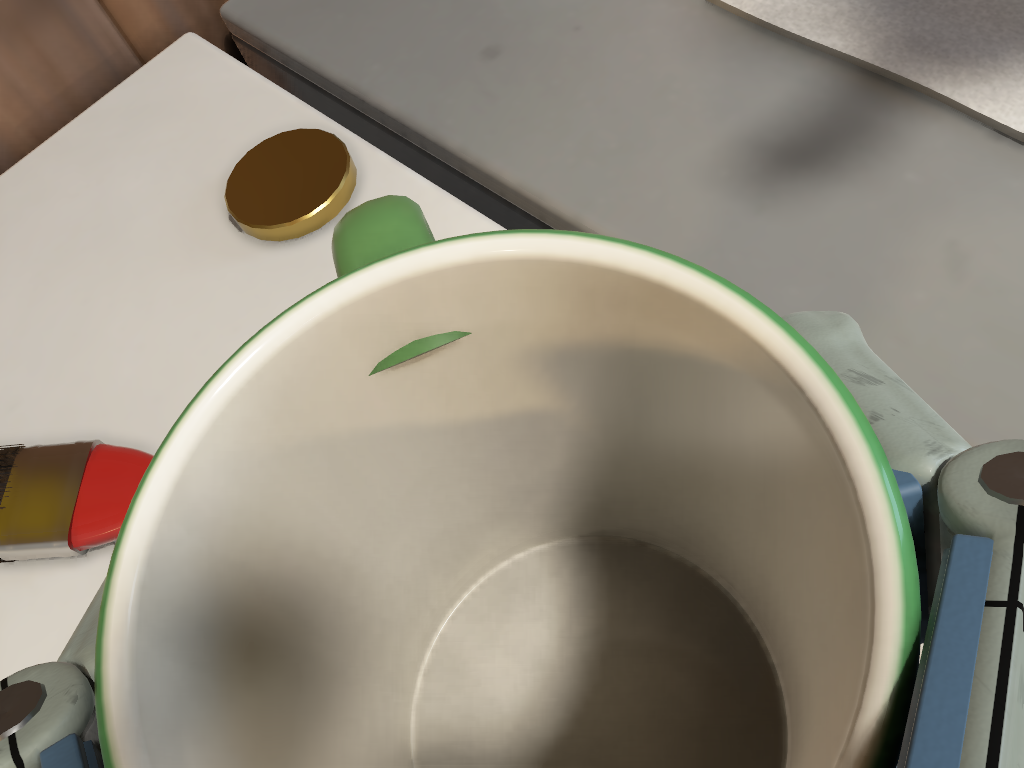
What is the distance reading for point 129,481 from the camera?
374 mm

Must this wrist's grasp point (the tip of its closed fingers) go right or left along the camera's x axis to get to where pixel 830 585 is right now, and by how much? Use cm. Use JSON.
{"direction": "right", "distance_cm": 3.6}

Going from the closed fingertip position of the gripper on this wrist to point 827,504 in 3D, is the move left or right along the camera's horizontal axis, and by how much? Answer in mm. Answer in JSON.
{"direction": "right", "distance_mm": 34}

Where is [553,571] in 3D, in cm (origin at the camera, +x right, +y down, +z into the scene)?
(0.8, 3.7, 17.4)

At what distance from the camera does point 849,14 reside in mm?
437

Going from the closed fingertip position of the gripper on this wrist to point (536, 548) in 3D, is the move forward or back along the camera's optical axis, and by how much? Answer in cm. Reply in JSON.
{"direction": "forward", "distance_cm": 5.0}

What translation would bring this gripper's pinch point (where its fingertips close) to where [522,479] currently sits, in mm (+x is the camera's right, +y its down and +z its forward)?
(3, 3, 26)

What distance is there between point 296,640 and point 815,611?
0.07 meters

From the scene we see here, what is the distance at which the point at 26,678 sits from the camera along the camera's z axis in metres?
0.10

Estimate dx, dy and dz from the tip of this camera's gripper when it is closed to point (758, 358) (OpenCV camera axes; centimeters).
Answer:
(2.7, -1.6, -3.4)

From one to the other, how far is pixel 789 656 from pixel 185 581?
92 millimetres

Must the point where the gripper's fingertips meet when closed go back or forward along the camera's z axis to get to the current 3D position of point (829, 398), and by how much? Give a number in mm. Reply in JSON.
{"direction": "back", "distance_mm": 42}

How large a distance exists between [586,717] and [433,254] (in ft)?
0.32

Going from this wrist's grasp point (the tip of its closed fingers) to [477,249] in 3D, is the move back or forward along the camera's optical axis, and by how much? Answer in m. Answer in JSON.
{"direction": "back", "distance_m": 0.023}

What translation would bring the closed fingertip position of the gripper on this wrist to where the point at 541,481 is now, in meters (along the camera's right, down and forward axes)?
(0.006, 0.004, 0.028)

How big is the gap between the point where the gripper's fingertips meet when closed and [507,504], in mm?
33

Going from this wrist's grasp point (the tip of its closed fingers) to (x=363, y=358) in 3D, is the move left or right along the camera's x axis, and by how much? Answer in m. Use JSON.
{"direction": "left", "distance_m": 0.018}

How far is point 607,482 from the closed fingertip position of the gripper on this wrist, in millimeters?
32

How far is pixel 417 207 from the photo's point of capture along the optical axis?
0.422ft

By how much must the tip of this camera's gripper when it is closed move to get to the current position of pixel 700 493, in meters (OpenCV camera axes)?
(0.030, 0.004, 0.011)
